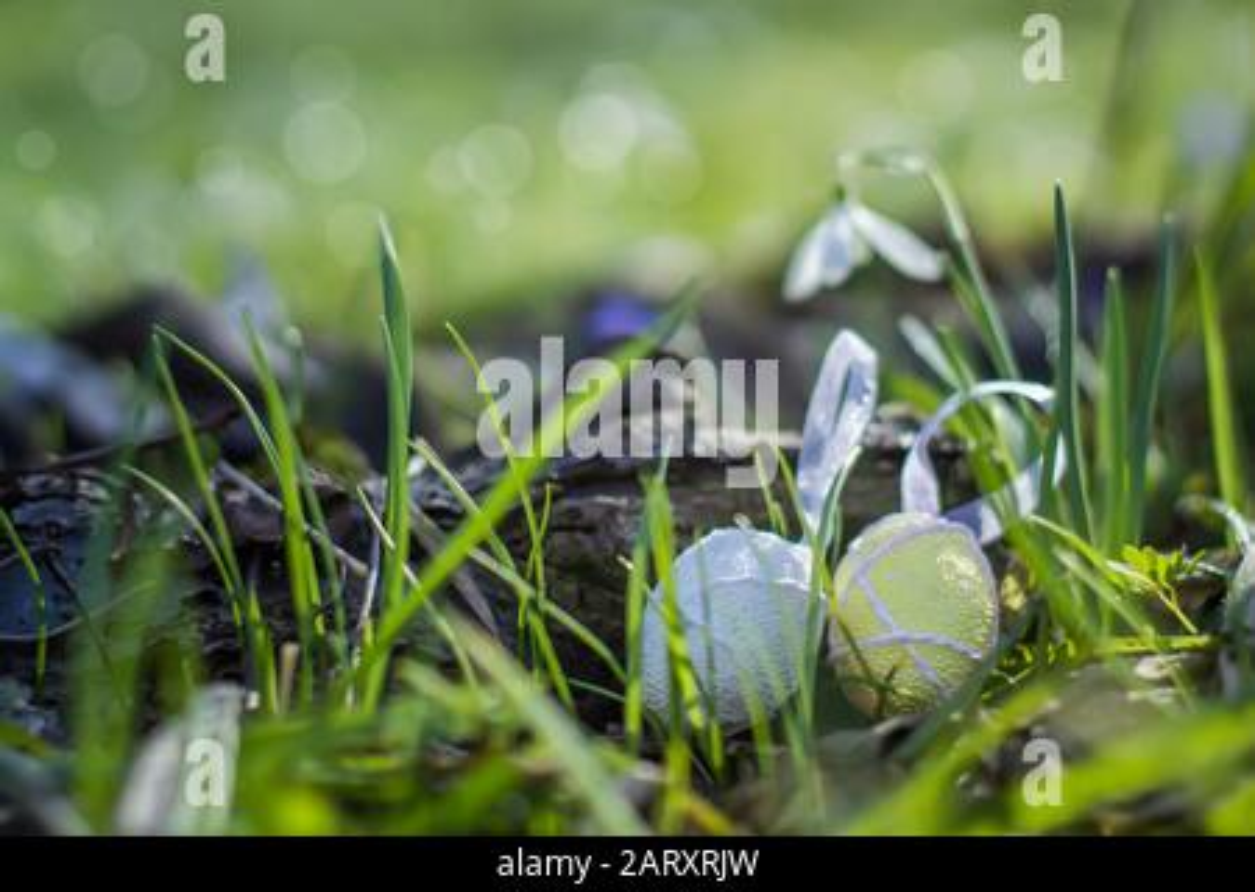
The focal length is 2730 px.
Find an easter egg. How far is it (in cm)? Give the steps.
Location: (732, 625)
Edge pixels: (665, 717), (782, 539)
Apparent size = sqrt((782 - 665)^2 + (717 - 539)^2) = 213 px
True size: about 3.7 cm
Depth = focal length * true size / apparent size = 2730 * 3.7 / 213 = 47.4 cm
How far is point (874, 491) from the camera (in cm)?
57.7
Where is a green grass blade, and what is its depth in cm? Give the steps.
Location: (1114, 416)
Edge pixels: (1114, 268), (1114, 553)
Apparent size = 553 - 268 = 285 px
True size: about 5.5 cm
Depth = focal length * true size / apparent size = 2730 * 5.5 / 285 = 52.7 cm
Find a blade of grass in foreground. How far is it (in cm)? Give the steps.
Location: (508, 497)
Edge pixels: (358, 675), (687, 291)
Apparent size = sqrt((687 - 358)^2 + (675 - 291)^2) = 506 px
True size: about 8.2 cm
Depth = focal length * true size / apparent size = 2730 * 8.2 / 506 = 44.2 cm
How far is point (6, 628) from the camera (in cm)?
51.6
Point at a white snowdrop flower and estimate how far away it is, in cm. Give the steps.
Location: (854, 252)
Edge pixels: (790, 260), (935, 249)
Apparent size = sqrt((935 - 790)^2 + (260 - 249)^2) = 145 px
True size: about 3.2 cm
Depth = focal length * true size / apparent size = 2730 * 3.2 / 145 = 60.2 cm
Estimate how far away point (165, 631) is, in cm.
50.5
